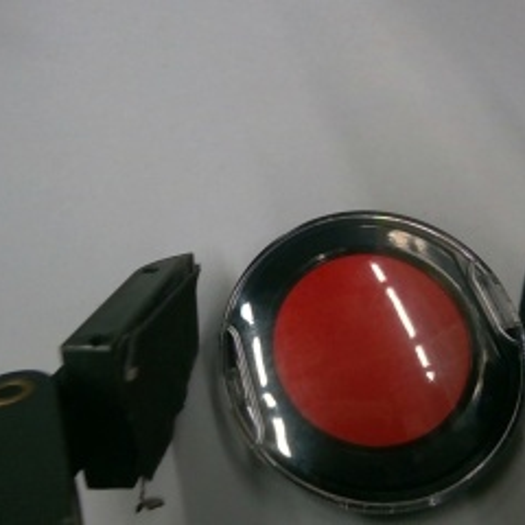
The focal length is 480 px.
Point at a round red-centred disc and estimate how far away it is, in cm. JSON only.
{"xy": [372, 342], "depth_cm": 9.6}
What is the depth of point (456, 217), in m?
0.12
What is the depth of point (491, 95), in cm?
13.9
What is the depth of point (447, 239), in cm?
10.6
